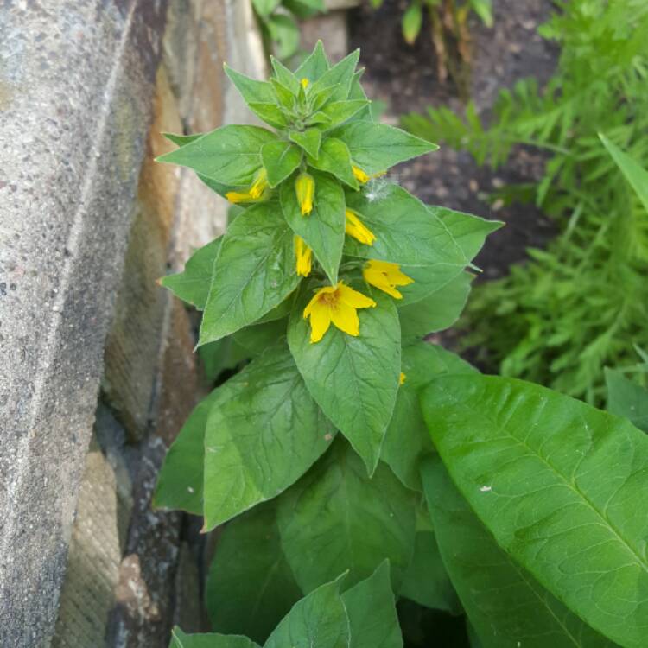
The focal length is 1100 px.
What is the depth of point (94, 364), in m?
0.417
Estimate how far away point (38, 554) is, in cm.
37.3
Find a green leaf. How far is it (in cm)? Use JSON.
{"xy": [353, 372], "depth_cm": 40.2}
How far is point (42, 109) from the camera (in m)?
0.405
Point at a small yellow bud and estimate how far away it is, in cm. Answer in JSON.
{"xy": [305, 192], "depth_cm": 38.3}
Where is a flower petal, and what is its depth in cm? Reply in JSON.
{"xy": [319, 321], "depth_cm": 41.0}
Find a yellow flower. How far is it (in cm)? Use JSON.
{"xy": [335, 310], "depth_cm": 41.1}
